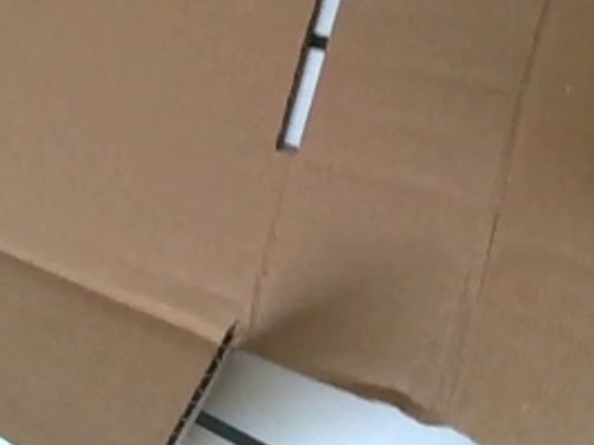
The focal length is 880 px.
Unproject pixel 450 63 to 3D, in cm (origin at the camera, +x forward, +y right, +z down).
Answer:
(20.0, 3.5, -3.6)

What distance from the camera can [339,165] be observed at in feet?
0.699

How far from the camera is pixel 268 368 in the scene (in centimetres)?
21.8

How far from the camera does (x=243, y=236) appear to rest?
22.5cm

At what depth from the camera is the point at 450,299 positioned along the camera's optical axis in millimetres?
194

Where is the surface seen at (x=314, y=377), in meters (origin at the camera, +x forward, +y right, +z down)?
(0.210, 0.004, 0.037)

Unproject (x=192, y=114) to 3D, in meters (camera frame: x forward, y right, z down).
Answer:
(0.239, -0.028, -0.029)

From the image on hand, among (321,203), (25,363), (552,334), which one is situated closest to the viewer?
(552,334)

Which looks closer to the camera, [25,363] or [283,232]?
[283,232]

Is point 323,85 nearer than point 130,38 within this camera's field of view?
Yes

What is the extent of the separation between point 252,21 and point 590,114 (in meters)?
0.093

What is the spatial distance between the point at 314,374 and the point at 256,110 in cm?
6.9

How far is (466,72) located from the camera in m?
0.198

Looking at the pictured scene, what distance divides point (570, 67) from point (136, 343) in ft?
0.423

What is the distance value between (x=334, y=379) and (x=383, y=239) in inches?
1.37

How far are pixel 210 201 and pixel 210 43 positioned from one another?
43 millimetres

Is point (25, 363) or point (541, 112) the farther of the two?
point (25, 363)

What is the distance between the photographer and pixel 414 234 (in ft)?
0.658

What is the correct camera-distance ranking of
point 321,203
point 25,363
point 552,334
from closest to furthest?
point 552,334 < point 321,203 < point 25,363

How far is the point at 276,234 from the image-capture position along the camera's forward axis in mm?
220

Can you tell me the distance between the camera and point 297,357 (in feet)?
0.699

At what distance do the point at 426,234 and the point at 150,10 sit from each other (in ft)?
0.357

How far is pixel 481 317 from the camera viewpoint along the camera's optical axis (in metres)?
0.190
